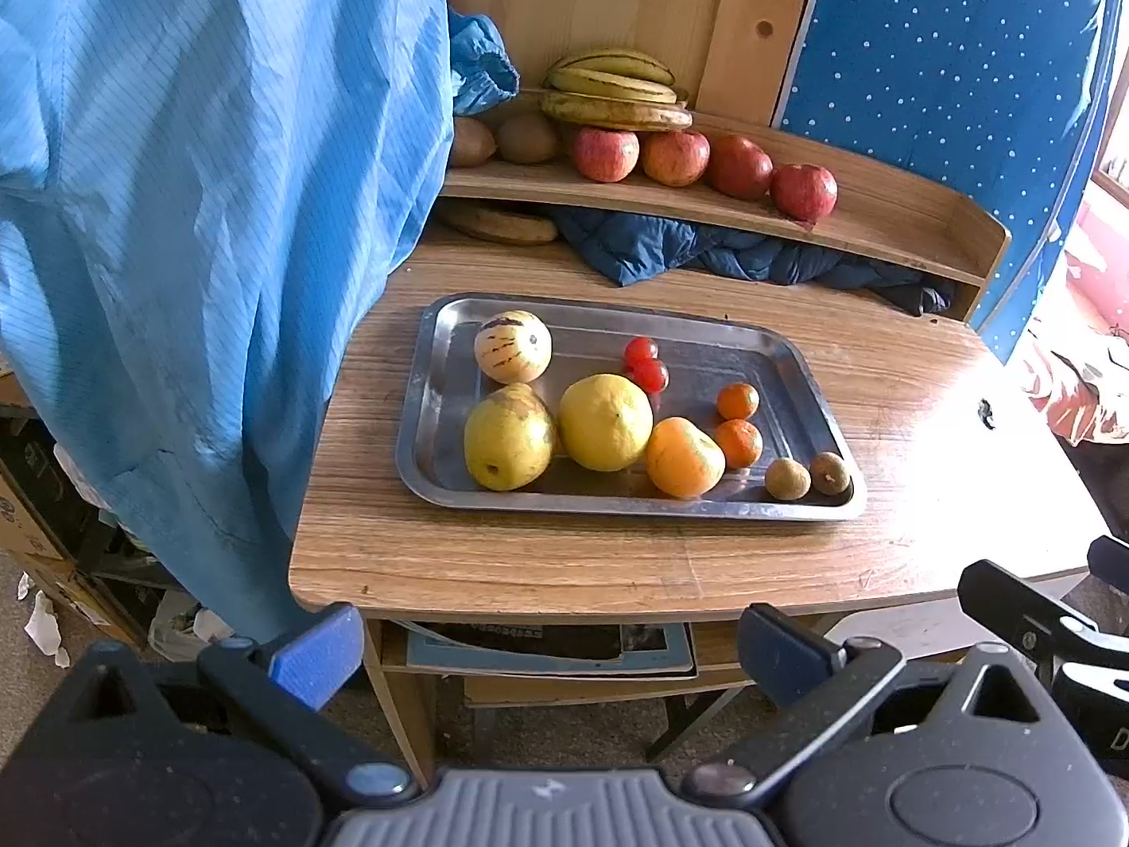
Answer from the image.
Could you work out how the steel tray near (434, 407) must move to reach the large yellow citrus near (606, 421), in terms of the camera's left/right, up/down and forward/back? [cm] Use signs: + is right and up and forward.
[10.4, -1.3, -5.1]
With the yellow pear near (510, 436) as the goal, is the required motion of the orange near (684, 456) to the left or to the right in the image?
left
Holding the camera still, in which sideways direction must the blue coat near (171, 231) be moved to be centred in the image?
right
Is the orange near (684, 456) narrow enough for the jaws at an opening of 2 centimetres?
No
Looking at the picture, would you say the striped pale melon near (512, 346) is left or right of the orange near (684, 456)?
left
The blue coat near (171, 231) won't move. To reach it, does the orange near (684, 456) go up or down in the image?
up
